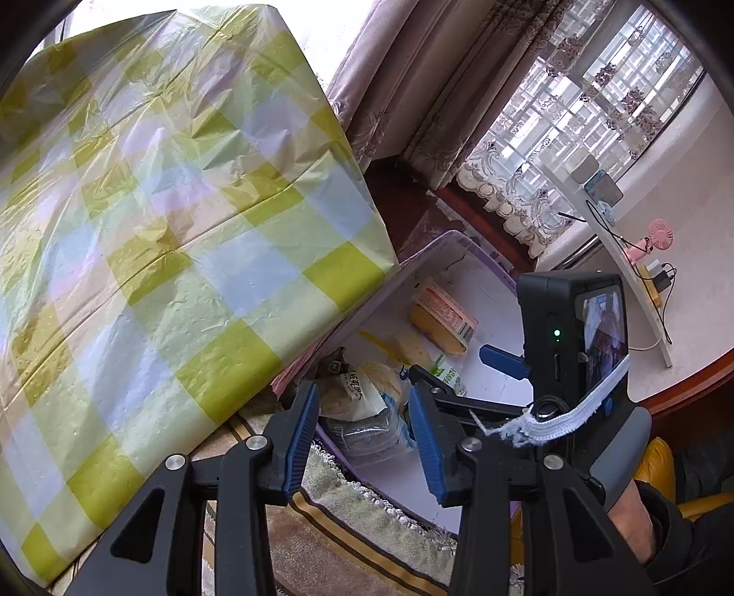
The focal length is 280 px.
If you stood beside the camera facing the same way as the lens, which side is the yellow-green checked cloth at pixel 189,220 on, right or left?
left
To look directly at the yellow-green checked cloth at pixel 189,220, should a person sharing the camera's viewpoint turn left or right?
left
